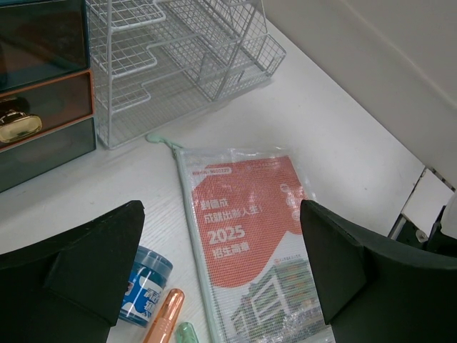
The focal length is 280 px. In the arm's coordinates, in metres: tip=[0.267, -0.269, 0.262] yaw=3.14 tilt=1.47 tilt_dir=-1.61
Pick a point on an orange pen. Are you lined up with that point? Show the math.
Orange pen: at (161, 331)
Spot straight below the gripper: (165, 284)
Offset right in the picture ≈ 0.004 m
Offset up in the picture ≈ -0.046 m
Picture right, in the arm's axes = (cos(yaw), sin(yaw)) = (cos(3.14), sin(3.14)) = (-1.000, 0.002)
Picture up, in the arm's axes = (-sin(yaw), cos(yaw)) = (-0.002, -1.000)
Move = offset right × picture right + offset up × picture up = 0.004 × (-1.000, 0.002) + (-0.046) × (-0.002, -1.000) = (-0.004, 0.046) m
Goal = tip + move = (0.267, -0.269) + (-0.004, 0.046) = (0.263, -0.223) m
Distance to move = √((-0.004)² + 0.046²) = 0.046 m
Lined up (within 0.02 m)? 0.046 ≥ 0.02, so no
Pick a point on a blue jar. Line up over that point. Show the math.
Blue jar: at (151, 269)
Spot straight below the gripper: (165, 284)
Offset right in the picture ≈ -0.019 m
Offset up in the picture ≈ 0.011 m
Picture right, in the arm's axes = (cos(yaw), sin(yaw)) = (cos(3.14), sin(3.14)) = (-1.000, 0.002)
Picture up, in the arm's axes = (-sin(yaw), cos(yaw)) = (-0.002, -1.000)
Move = offset right × picture right + offset up × picture up = -0.019 × (-1.000, 0.002) + 0.011 × (-0.002, -1.000) = (0.019, -0.011) m
Goal = tip + move = (0.267, -0.269) + (0.019, -0.011) = (0.286, -0.280) m
Distance to move = √(0.019² + (-0.011)²) = 0.022 m
Lined up to begin with (within 0.02 m)? 0.022 ≥ 0.02, so no
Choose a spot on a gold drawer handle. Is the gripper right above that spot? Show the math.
Gold drawer handle: at (18, 125)
Spot straight below the gripper: (165, 284)
Offset right in the picture ≈ -0.166 m
Offset up in the picture ≈ 0.116 m
Picture right, in the arm's axes = (cos(yaw), sin(yaw)) = (cos(3.14), sin(3.14)) = (-1.000, 0.002)
Picture up, in the arm's axes = (-sin(yaw), cos(yaw)) = (-0.002, -1.000)
Move = offset right × picture right + offset up × picture up = -0.166 × (-1.000, 0.002) + 0.116 × (-0.002, -1.000) = (0.166, -0.116) m
Goal = tip + move = (0.267, -0.269) + (0.166, -0.116) = (0.433, -0.385) m
Distance to move = √(0.166² + (-0.116)²) = 0.203 m
Lined up (within 0.02 m)? 0.203 ≥ 0.02, so no
